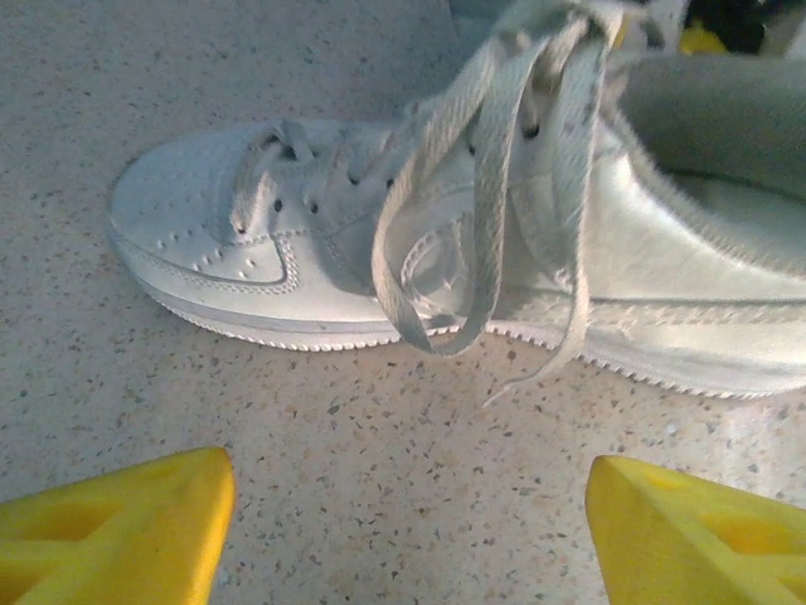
How far must the end effector travel sideways and vertically to aim directly at the light shoe at <627, 236>? Round it. Answer in a sentence.
Aiming the tool tip at the light shoe at <627, 236> without moving forward requires 5 cm to the right and 4 cm up.
Where along the depth axis is the light shoe at <627, 236>, counting from the camera? Round it. Answer in a sentence.
From the lens, the light shoe at <627, 236> is about 11 cm away.
